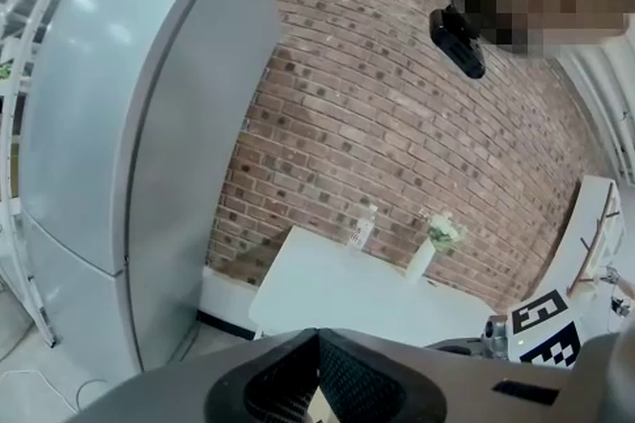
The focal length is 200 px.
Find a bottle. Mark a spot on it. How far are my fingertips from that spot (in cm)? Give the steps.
Where the fingertips would meet: at (327, 324), depth ≈ 11.0 cm
Bottle: at (365, 224), depth ≈ 75.1 cm
Ahead = object depth - fingertip depth = 75.1 - 11.0 = 64.1 cm
Right of the fingertips ≈ 19.4 cm
Down from the fingertips ≈ -8.8 cm
Total distance = sqrt(ahead^2 + right^2 + down^2) = sqrt(64.1^2 + 19.4^2 + (-8.8)^2) = 67.5 cm
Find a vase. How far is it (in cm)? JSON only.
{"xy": [423, 256], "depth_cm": 76.0}
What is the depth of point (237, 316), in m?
0.992
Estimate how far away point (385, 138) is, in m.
0.765
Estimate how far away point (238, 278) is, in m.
0.968
